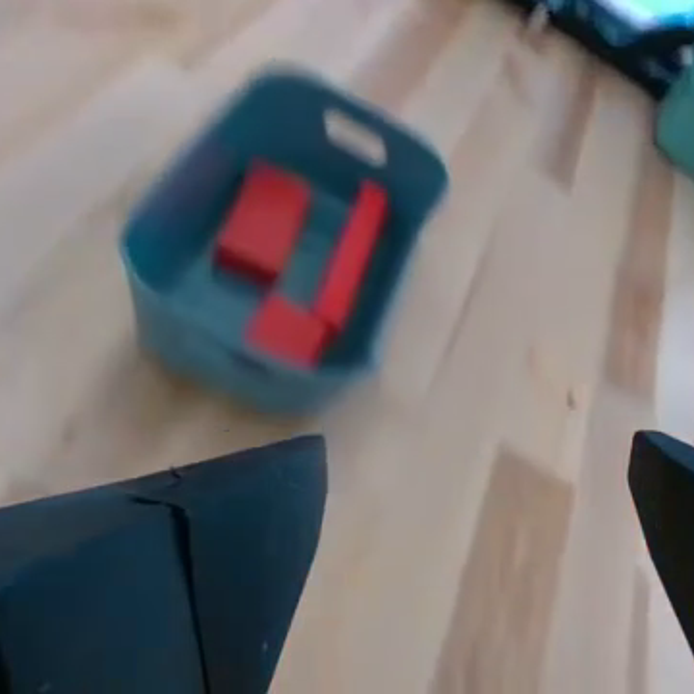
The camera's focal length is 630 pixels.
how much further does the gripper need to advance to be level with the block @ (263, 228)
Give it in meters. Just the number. 0.203
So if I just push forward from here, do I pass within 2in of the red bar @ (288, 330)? No.
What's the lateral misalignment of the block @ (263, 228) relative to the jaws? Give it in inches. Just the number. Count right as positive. -3.4
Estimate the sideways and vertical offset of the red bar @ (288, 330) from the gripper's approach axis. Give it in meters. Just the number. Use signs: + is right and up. [-0.066, -0.024]
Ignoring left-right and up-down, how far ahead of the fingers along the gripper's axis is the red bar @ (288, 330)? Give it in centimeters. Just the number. 15.0
